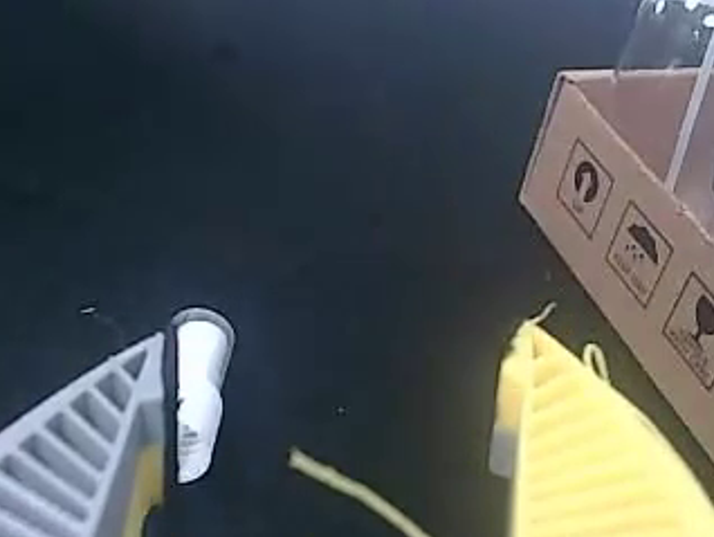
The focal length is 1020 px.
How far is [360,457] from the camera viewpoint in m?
0.27

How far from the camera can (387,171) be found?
371 mm

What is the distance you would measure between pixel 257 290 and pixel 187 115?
0.318 feet

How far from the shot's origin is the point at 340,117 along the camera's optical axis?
392 mm

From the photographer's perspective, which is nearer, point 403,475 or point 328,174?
point 403,475

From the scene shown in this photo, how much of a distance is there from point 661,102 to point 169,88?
17.9 centimetres

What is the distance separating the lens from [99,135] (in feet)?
1.17

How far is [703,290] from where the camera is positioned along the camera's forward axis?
283mm

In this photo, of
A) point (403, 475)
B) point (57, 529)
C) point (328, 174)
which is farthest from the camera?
point (328, 174)

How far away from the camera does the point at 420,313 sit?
31.6cm

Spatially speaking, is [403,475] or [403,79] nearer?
[403,475]

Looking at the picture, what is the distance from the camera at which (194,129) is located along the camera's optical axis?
370mm

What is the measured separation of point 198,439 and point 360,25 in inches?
10.05

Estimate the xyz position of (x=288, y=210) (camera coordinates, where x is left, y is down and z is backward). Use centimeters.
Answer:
(2.3, -2.0, -34.3)

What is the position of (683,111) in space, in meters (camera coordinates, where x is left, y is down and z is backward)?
(-0.105, -0.051, -0.336)

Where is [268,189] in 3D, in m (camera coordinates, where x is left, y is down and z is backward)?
(0.031, -0.027, -0.350)

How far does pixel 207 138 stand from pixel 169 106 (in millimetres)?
24

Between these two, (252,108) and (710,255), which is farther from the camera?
(252,108)

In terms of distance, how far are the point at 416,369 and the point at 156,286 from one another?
8.1 centimetres

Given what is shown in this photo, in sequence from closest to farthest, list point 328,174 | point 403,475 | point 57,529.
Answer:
point 57,529 → point 403,475 → point 328,174

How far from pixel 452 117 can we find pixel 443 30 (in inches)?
2.87

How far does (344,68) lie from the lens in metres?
0.42

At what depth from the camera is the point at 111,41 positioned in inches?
16.00
